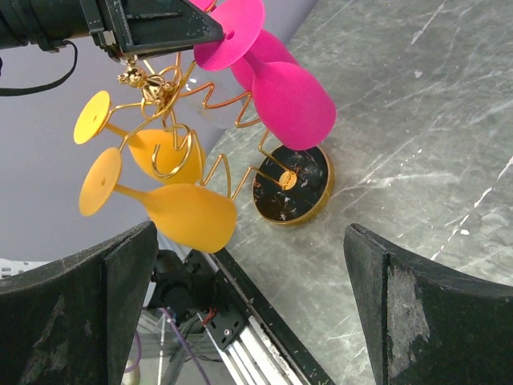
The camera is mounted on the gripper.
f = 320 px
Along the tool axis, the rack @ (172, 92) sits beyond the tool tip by 21.1 cm.
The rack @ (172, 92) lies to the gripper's left.
